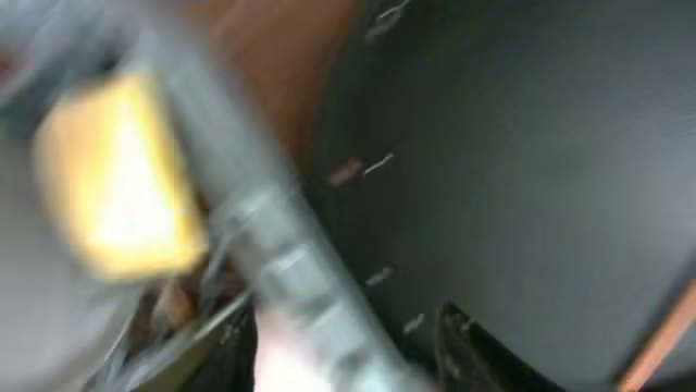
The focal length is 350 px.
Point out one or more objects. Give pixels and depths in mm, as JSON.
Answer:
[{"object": "yellow bowl", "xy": [120, 173], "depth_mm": 166}]

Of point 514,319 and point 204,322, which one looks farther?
point 204,322

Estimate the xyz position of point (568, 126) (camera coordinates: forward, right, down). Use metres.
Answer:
(0.245, 0.153, -0.049)

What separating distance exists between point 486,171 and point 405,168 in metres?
0.059

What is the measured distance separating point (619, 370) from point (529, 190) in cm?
14.3

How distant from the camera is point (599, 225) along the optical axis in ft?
0.806

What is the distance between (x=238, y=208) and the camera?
0.202 m

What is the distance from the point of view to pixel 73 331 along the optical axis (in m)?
0.234

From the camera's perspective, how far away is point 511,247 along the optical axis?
0.838ft

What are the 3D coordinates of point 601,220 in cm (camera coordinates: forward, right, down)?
(24.5, 17.7, 1.7)

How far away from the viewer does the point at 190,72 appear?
250 millimetres

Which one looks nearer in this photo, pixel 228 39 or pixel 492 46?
pixel 492 46

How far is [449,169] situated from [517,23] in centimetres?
11.2

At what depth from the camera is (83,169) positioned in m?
0.167

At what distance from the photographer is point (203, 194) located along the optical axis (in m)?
0.189

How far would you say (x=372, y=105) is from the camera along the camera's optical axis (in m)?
0.263

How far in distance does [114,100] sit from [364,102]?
15.8 centimetres
